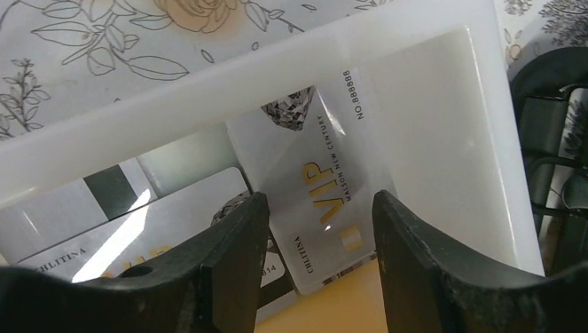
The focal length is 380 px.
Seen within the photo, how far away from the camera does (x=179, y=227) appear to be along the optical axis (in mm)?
159

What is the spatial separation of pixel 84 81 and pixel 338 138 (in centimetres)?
9.6

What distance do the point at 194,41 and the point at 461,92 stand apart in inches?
3.87

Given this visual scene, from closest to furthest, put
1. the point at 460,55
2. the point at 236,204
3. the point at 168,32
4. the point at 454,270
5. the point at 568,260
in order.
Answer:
the point at 454,270, the point at 460,55, the point at 168,32, the point at 236,204, the point at 568,260

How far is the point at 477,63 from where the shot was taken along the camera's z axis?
11.8 centimetres

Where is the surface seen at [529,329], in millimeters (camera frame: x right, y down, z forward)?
(26, 18, 41)

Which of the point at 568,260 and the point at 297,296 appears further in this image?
the point at 568,260

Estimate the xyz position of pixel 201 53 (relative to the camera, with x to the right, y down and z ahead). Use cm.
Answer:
(-3.5, -4.3, 14.6)

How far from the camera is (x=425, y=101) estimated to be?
0.138 m

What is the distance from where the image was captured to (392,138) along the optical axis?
0.526 feet

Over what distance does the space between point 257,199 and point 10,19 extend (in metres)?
0.100

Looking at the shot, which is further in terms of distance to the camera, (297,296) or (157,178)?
(297,296)

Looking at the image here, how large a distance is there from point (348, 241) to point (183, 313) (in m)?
0.121

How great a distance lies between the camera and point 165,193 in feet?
0.506

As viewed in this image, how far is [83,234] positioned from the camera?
0.149 meters

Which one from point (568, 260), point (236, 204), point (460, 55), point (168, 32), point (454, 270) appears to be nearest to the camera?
point (454, 270)

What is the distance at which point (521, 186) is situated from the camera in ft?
0.442

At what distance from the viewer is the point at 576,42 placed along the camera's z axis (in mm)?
192

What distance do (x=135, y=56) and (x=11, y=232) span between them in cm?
7.6

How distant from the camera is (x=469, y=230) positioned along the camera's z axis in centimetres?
14.8

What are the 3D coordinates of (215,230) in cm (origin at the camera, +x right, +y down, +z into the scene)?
(-2.1, 1.7, 10.6)

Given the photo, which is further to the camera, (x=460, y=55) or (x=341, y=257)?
(x=341, y=257)
